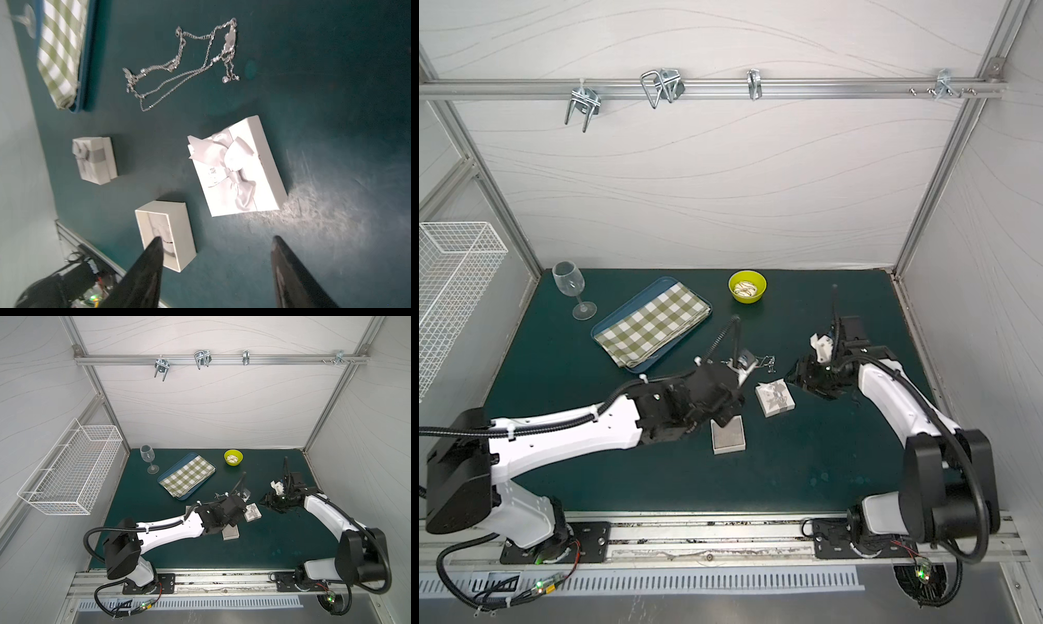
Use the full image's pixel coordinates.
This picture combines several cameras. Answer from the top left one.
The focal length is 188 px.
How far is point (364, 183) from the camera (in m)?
0.135
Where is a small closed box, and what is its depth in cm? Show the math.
Position in the image: (96, 163)
Opposite edges: (89, 137), (99, 184)
Size in pixels = √((99 - 89)² + (184 - 137)²) = 48 px
Physical size ≈ 7.8 cm
Distance from the camera = focal length · physical size / size in pixels = 188 · 7.8 / 48 = 30.5 cm
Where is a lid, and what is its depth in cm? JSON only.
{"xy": [238, 169], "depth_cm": 16.5}
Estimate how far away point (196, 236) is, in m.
0.250
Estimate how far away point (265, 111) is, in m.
0.170
